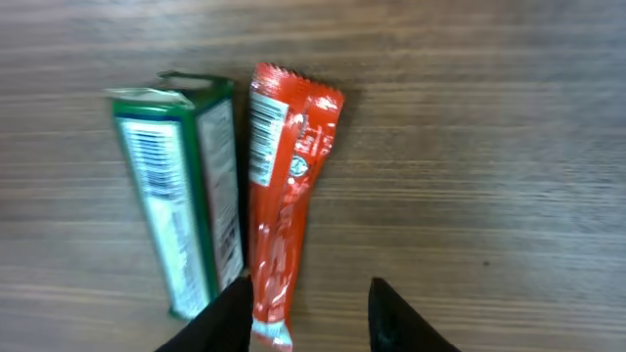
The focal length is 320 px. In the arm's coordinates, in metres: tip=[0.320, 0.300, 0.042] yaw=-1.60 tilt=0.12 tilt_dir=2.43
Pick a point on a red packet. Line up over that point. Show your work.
Red packet: pixel (285, 196)
Going straight down, the gripper lands at: (319, 194)
Offset right in the image: about -0.012 m
Offset up in the image: about 0.008 m
Image right, in the arm's axes = (cos(yaw), sin(yaw)) = (cos(-1.60), sin(-1.60)) = (-0.029, -1.000)
Image up, in the arm's axes = (-sin(yaw), cos(yaw)) = (1.000, -0.029)
Move = offset right * image right + offset up * image up = -0.012 * (-0.029, -1.000) + 0.008 * (1.000, -0.029) = (0.008, 0.012) m
Target = tip + move = (0.320, 0.300) + (0.008, 0.012) = (0.328, 0.312) m
Length of the move = sqrt(0.008^2 + 0.012^2) = 0.014 m
Lined up to begin with (within 0.02 m)? 0.014 < 0.02, so yes
